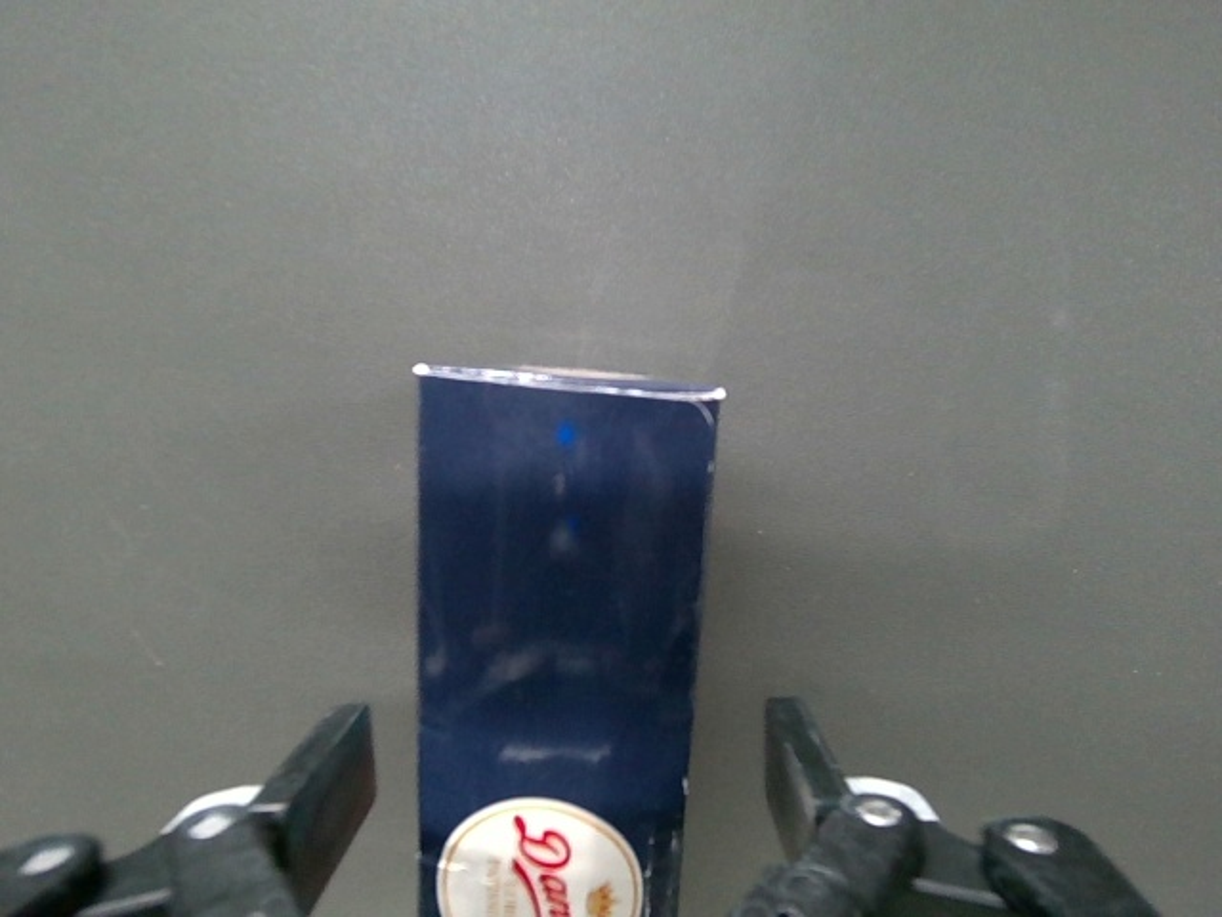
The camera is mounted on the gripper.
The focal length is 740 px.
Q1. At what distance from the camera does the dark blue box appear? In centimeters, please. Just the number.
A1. 12.2

